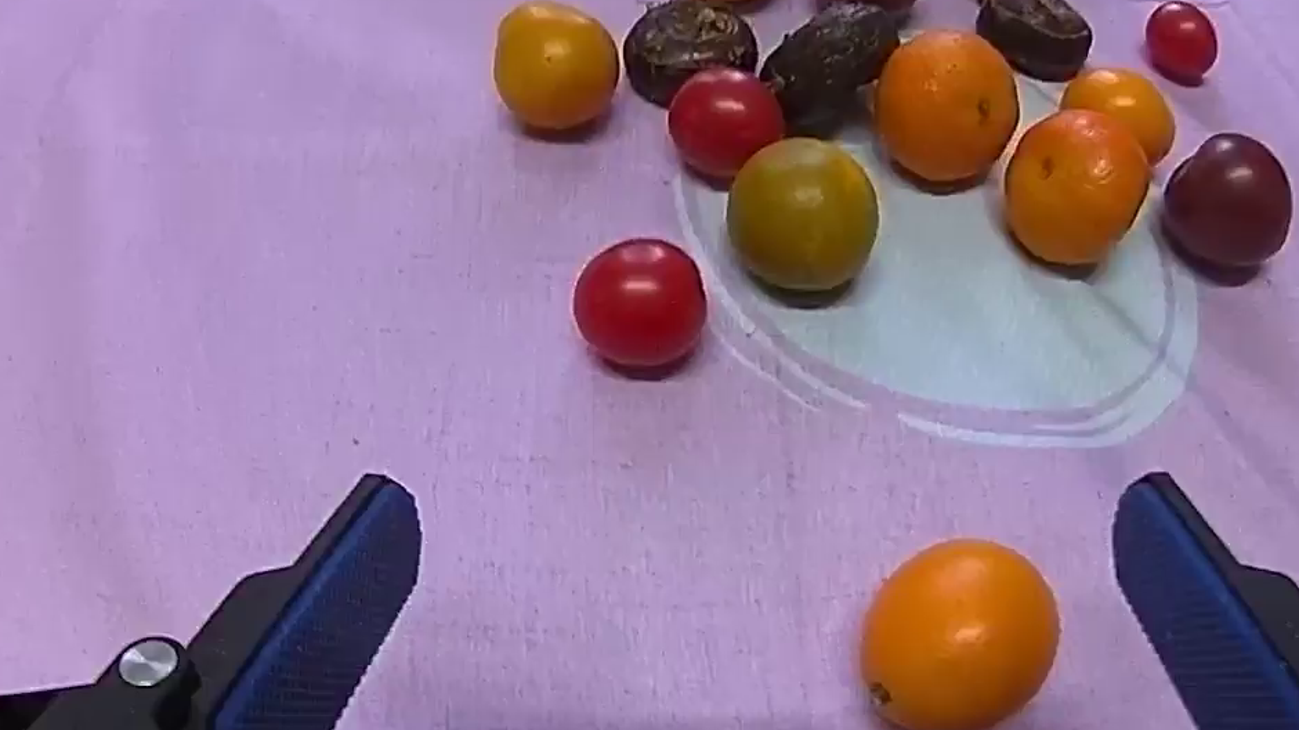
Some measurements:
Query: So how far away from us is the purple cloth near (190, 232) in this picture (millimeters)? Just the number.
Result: 208
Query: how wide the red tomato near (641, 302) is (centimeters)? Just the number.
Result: 3.0
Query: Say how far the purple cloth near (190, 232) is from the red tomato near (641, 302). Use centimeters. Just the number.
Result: 14.4
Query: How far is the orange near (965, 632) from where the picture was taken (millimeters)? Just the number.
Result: 133
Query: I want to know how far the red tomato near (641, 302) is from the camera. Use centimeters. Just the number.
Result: 18.5
